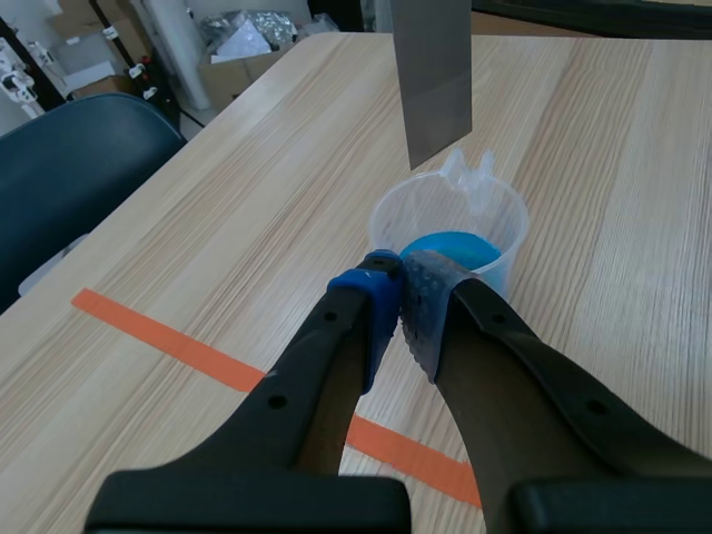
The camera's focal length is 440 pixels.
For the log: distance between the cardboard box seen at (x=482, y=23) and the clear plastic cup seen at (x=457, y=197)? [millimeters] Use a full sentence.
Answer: Measured point to point, the cardboard box seen at (x=482, y=23) and the clear plastic cup seen at (x=457, y=197) are 590 mm apart.
